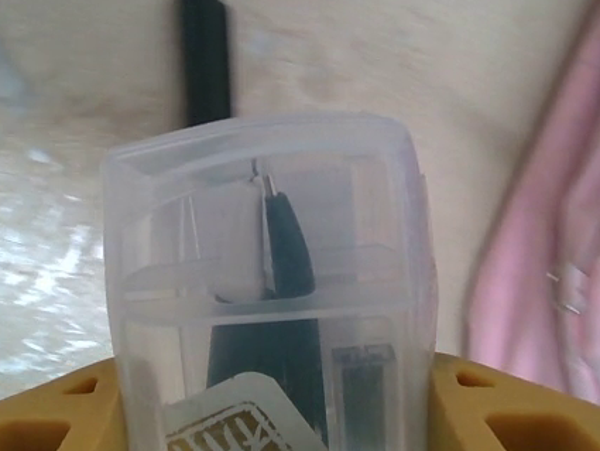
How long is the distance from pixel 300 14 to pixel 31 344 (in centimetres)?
11.8

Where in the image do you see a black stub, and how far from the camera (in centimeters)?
(202, 58), 13.3 centimeters

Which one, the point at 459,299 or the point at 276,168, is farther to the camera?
the point at 459,299

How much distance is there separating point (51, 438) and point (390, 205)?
55mm

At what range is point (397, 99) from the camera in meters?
0.167

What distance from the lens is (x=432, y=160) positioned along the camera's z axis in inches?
7.12

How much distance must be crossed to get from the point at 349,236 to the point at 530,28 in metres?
0.136

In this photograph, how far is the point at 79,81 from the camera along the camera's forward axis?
0.130 m

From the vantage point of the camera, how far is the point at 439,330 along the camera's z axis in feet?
0.695

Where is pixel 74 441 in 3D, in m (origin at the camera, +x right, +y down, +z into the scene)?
(-0.027, 0.026, 0.067)

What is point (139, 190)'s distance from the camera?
7.6 cm

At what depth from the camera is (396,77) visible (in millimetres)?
164

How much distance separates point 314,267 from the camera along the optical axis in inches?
2.94

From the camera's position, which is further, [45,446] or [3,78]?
[3,78]

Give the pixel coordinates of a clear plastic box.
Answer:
(268,228)

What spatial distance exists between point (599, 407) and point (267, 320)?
4.4cm

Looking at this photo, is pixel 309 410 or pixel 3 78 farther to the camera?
pixel 3 78

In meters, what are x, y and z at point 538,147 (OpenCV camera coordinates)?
(0.080, -0.026, 0.187)

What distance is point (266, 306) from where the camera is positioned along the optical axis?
0.075 metres
